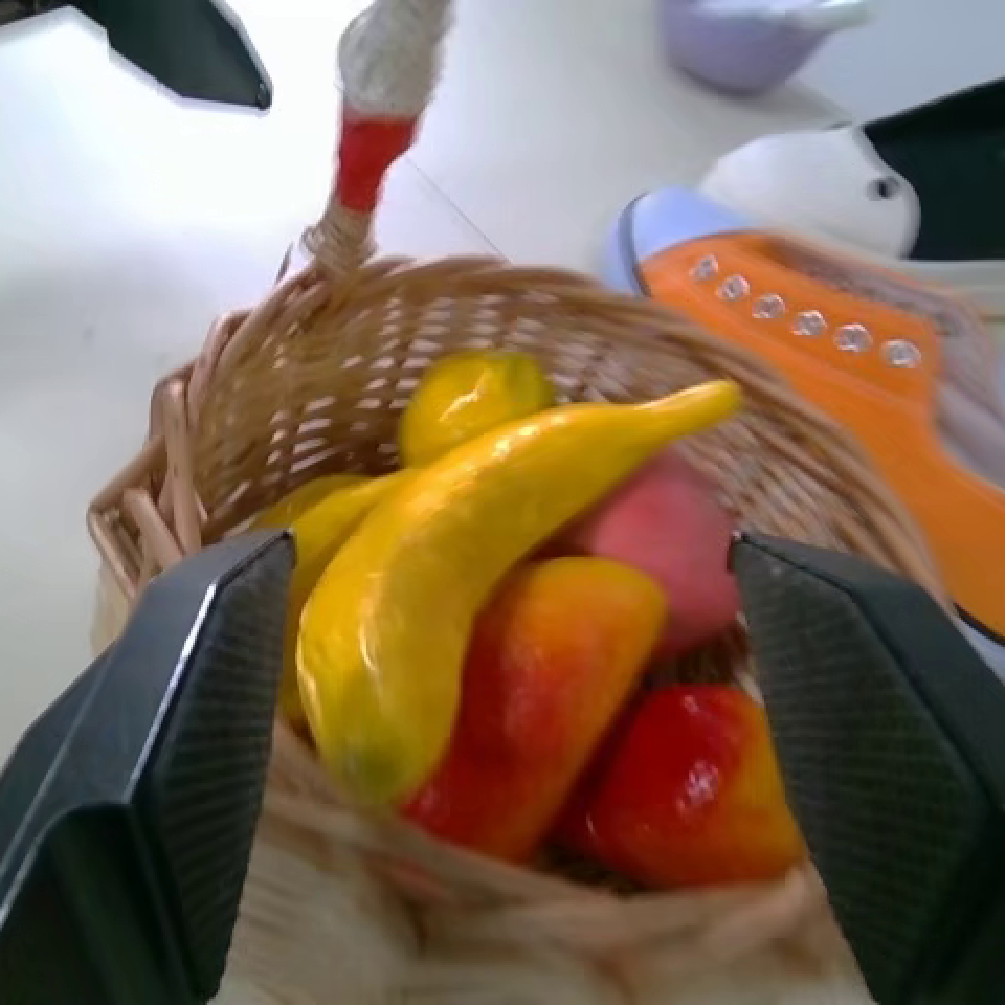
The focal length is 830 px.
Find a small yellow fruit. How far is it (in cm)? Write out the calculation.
Pixel: (472, 394)
Endpoints: (399, 427), (538, 364)
Size in the image = √((538 − 399)² + (427 − 364)²) = 153 px
Physical size ≈ 4.7 cm
Depth = focal length × physical size ÷ size in the image = 830 × 4.7 ÷ 153 = 25.5 cm
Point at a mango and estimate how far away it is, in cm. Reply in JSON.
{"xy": [539, 681], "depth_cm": 19.3}
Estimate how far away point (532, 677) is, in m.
0.193
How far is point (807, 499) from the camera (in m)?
0.228
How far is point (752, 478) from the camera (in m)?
0.241
